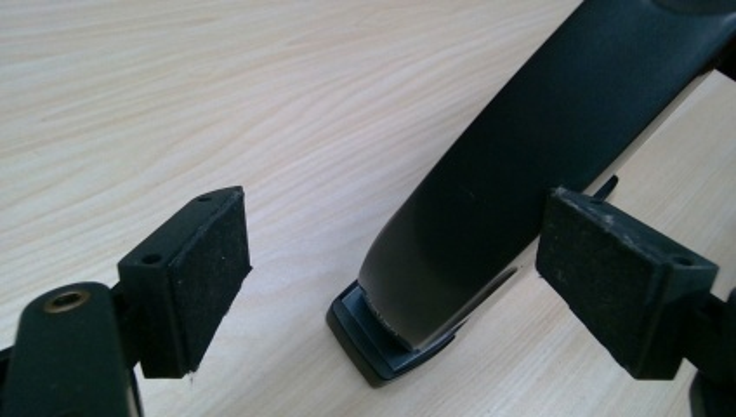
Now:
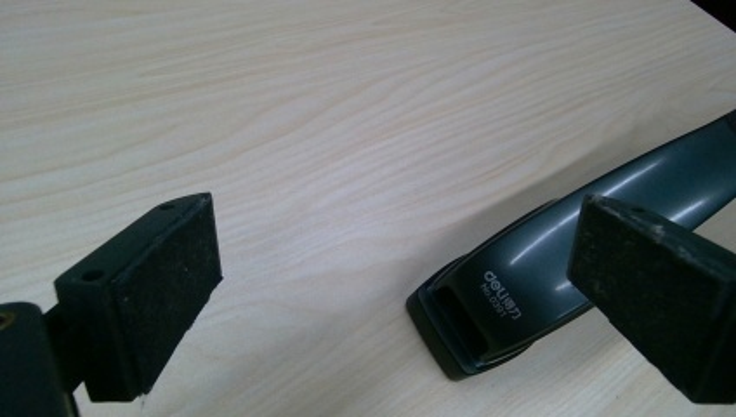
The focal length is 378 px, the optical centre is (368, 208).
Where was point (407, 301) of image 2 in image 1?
[326, 315]
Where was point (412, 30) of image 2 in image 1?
[326, 46]
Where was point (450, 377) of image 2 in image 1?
[372, 385]
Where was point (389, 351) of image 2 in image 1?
[311, 367]
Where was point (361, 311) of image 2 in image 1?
[282, 331]
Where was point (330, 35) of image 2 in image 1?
[243, 60]
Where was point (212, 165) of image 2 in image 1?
[123, 204]
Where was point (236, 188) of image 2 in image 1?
[149, 224]
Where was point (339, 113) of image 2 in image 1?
[254, 137]
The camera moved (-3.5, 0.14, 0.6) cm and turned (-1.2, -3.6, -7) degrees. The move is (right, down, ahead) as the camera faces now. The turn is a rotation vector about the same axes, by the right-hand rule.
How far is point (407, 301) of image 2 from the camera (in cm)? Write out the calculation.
Same point in image 1: (326, 315)
Lens distortion: small
Corrected for the turn = (326, 315) rotated by (1.2, 3.6, 7) degrees = (338, 302)
Shift in x = 338 - 407 = -69 px
Pixels from centre = 338 - 368 = -30 px
Depth = (focal length × move right - pixels from centre × move ahead) / shift = (378 × (-3.5) - (-30) × 0.6) / (-69) = (-1323 - (-18)) / (-69) = -1305 / (-69) = 18.9 cm
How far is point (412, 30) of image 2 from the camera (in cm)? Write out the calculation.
Same point in image 1: (326, 46)
Lens distortion: small
Corrected for the turn = (326, 46) rotated by (1.2, 3.6, 7) degrees = (370, 35)
Shift in x = 370 - 412 = -42 px
Pixels from centre = 370 - 368 = 2 px
Depth = (focal length × move right - pixels from centre × move ahead) / shift = (378 × (-3.5) - 2 × 0.6) / (-42) = (-1323 - 1.2) / (-42) = -1324.2 / (-42) = 31.5 cm
